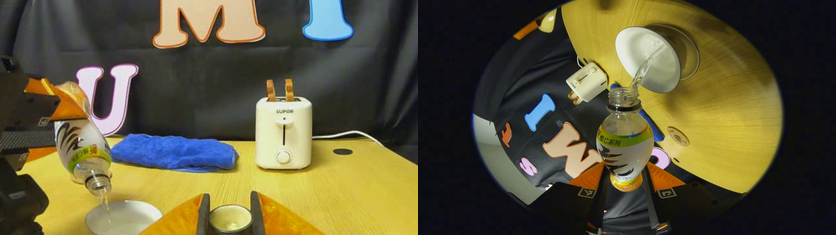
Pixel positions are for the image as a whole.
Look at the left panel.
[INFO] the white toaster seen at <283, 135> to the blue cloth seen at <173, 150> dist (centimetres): 29.1
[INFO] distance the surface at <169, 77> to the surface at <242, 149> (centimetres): 39.2
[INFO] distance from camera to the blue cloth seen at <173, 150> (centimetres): 63.0
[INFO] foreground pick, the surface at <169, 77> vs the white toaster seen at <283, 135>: white toaster seen at <283, 135>
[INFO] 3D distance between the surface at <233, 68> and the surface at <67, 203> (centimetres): 66.6
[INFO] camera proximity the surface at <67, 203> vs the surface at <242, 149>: surface at <67, 203>
